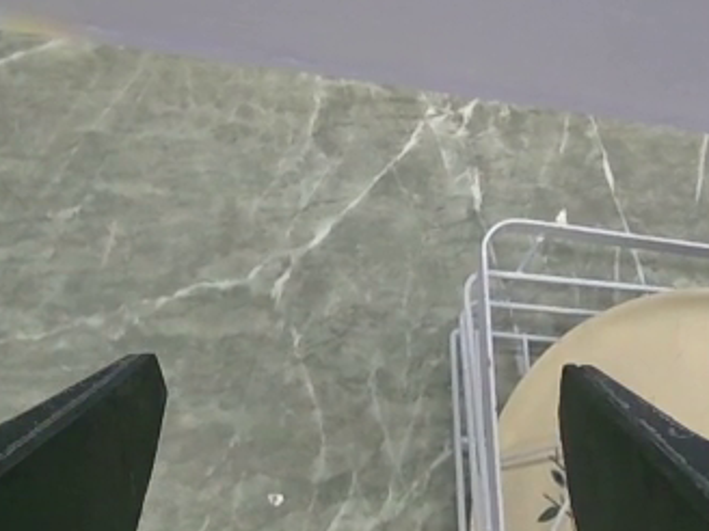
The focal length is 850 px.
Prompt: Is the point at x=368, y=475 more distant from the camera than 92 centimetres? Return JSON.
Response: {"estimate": false}

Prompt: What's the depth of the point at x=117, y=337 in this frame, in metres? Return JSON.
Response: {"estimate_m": 0.44}

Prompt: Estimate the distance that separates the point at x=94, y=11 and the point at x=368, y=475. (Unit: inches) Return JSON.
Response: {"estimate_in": 13}

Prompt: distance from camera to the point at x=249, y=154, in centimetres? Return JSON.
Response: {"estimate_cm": 51}

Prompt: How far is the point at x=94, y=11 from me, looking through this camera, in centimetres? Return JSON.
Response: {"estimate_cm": 51}

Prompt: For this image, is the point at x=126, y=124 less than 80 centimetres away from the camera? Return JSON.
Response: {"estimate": true}

